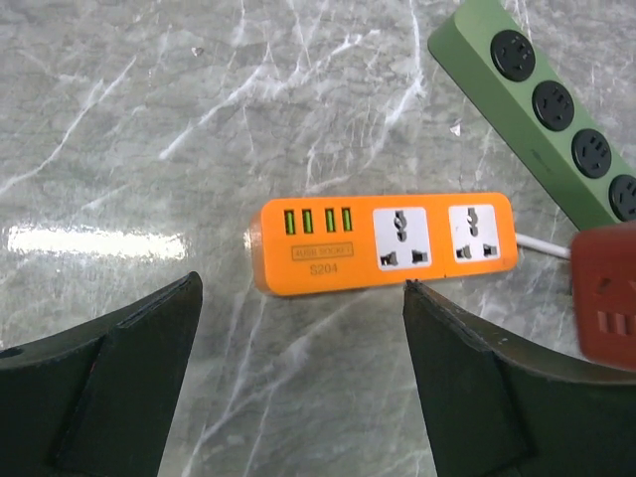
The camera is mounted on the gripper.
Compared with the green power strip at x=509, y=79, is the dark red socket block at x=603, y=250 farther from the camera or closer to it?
closer

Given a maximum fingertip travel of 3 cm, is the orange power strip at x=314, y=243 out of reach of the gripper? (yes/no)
yes

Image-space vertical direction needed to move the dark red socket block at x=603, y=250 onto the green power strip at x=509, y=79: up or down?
up

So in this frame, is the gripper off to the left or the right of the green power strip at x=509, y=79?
left

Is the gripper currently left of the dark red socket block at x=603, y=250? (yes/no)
yes

